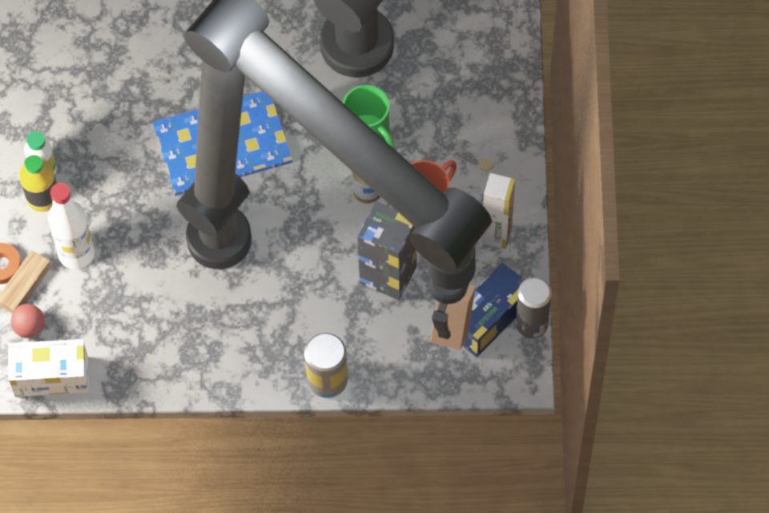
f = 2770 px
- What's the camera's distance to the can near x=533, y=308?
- 14.5 ft
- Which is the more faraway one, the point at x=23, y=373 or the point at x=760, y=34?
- the point at x=760, y=34
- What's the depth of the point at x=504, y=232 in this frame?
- 14.9 ft
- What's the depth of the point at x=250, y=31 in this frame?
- 12.6 ft
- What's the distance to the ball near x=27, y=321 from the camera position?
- 14.8 ft
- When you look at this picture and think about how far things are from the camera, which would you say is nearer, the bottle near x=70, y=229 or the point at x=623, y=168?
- the bottle near x=70, y=229
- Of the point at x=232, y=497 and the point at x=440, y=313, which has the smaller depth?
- the point at x=440, y=313
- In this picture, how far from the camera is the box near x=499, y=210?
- 14.7 ft
